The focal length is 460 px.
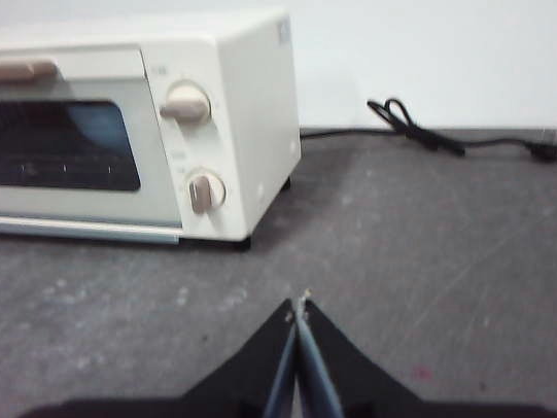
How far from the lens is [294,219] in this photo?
509 mm

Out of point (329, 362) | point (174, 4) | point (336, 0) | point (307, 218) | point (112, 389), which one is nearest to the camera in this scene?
point (329, 362)

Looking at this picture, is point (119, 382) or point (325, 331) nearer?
point (325, 331)

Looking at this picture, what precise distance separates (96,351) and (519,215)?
0.41 m

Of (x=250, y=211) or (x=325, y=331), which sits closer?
(x=325, y=331)

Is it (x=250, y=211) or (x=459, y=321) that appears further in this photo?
(x=250, y=211)

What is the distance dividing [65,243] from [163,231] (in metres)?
0.13

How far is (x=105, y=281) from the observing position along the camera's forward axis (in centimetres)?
43.5

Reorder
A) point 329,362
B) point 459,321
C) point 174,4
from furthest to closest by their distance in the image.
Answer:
point 174,4, point 459,321, point 329,362

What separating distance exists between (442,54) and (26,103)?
556 mm

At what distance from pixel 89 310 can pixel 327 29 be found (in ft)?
1.77

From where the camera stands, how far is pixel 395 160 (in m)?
0.63

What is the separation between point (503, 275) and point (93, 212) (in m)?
0.38

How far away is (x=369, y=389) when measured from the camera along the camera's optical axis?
0.08 metres

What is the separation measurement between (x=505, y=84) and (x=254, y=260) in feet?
1.62

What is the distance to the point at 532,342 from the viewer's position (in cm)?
31.6

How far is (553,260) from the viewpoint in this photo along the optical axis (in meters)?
0.40

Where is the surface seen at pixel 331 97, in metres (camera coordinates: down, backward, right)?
(-0.185, -0.768, 0.087)

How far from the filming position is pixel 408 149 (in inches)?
26.09

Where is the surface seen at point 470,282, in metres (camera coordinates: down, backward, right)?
(0.062, -0.381, 0.160)

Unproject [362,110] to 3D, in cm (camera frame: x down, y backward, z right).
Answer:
(-16.3, -76.6, 14.0)

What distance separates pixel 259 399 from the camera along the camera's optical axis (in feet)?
0.26

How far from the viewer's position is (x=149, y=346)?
13.85 inches
